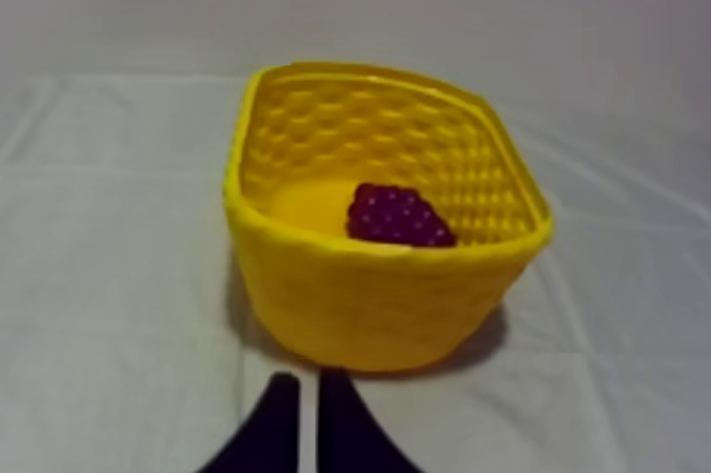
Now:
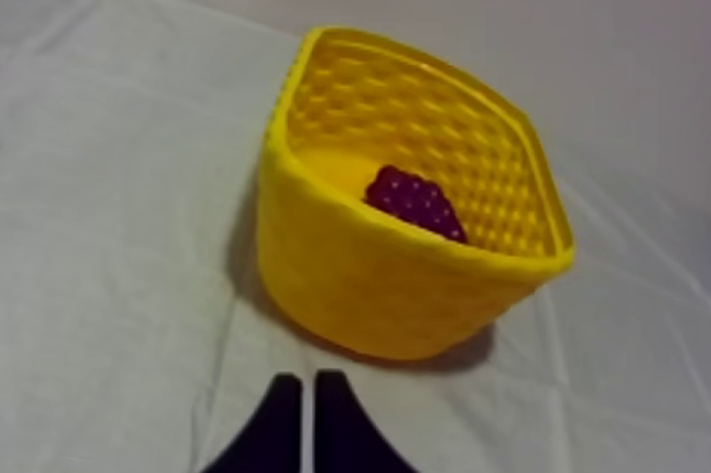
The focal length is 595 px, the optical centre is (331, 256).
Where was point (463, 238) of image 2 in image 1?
[449, 235]
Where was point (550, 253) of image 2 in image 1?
[531, 228]
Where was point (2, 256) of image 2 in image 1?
[18, 363]
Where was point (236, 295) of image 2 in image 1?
[243, 346]
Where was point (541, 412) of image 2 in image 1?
[568, 383]
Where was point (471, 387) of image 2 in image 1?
[491, 376]
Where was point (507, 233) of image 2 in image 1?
[491, 218]
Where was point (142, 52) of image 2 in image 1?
[108, 135]
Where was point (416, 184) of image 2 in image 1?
[392, 195]
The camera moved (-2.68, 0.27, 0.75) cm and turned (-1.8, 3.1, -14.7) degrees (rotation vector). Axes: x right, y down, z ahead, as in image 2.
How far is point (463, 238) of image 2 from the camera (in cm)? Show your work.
Match in image 1: (449, 235)
Lens distortion: small
Without the rotation = (449, 235) rotated by (1.8, -3.1, 14.7) degrees = (420, 243)
Parallax in x = 420 - 463 = -43 px
Pixels from centre = 420 - 331 = 89 px
Depth = (focal length * move right - pixels from centre * move ahead) / parallax = (595 * (-2.68) - 89 * 0.75) / (-43) = (-1594.6 - 66.75) / (-43) = -1661.35 / (-43) = 38.6 cm
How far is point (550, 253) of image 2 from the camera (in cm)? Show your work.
Match in image 1: (531, 228)
Lens distortion: too large to triangulate
Estimated depth: about 32.2 cm
